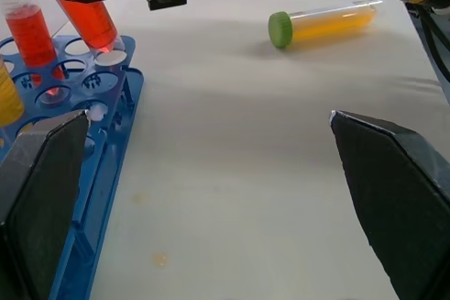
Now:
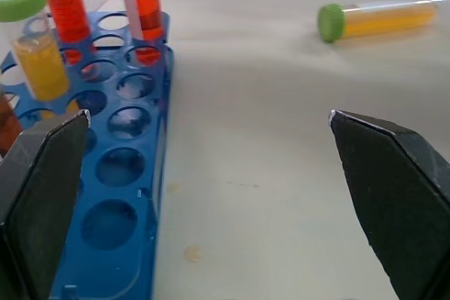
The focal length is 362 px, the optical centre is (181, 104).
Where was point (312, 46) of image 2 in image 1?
[264, 53]
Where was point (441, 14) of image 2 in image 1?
[381, 15]
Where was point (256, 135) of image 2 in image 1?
[213, 143]
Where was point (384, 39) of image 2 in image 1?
[331, 42]
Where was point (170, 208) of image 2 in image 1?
[132, 221]
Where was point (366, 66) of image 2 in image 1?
[315, 69]
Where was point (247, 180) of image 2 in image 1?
[206, 187]
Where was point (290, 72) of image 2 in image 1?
[245, 79]
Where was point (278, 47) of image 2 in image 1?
[232, 56]
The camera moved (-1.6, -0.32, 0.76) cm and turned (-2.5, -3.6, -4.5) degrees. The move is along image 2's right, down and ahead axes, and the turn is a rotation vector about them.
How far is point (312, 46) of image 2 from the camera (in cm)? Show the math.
In image 1: (264, 53)
Lens distortion: small
Corrected for the turn = (264, 53) rotated by (2.5, 3.6, 4.5) degrees = (293, 44)
Shift in x = 293 − 312 = -19 px
Pixels from centre = 293 − 181 = 112 px
Depth = (focal length × move right − pixels from centre × move ahead) ÷ shift = (362 × (-1.6) − 112 × 0.76) ÷ (-19) = (-579.2 − 85.12) ÷ (-19) = -664.32 ÷ (-19) = 35.0 cm
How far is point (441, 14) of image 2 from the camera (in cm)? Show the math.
In image 1: (381, 15)
Lens distortion: too large to triangulate
Estimated depth ≈ 37.1 cm
